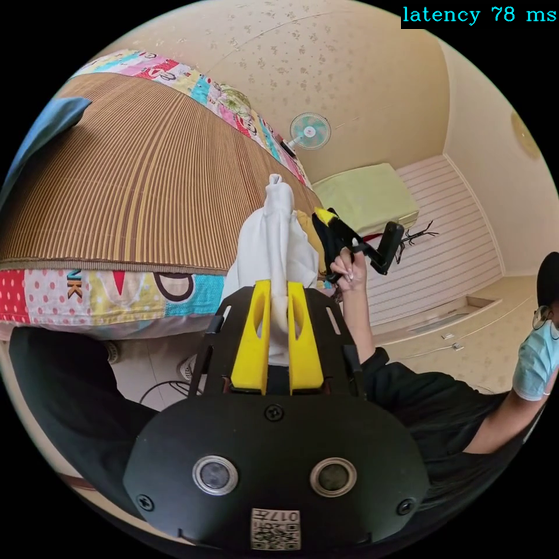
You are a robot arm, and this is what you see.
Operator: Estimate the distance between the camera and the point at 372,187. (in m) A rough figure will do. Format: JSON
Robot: {"result_m": 1.9}
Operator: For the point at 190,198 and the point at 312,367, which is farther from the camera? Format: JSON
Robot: {"result": "point at 190,198"}
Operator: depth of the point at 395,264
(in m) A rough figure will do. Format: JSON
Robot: {"result_m": 2.2}
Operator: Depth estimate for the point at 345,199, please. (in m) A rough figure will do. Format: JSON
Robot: {"result_m": 2.1}
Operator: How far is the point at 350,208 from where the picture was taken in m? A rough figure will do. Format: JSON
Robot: {"result_m": 2.0}
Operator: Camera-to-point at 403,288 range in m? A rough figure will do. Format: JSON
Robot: {"result_m": 2.1}
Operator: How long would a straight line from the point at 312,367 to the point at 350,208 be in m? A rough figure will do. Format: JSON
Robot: {"result_m": 2.4}
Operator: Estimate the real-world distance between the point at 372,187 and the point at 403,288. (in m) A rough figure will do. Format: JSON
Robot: {"result_m": 1.6}
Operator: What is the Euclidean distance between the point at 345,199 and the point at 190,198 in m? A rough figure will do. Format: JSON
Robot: {"result_m": 2.3}
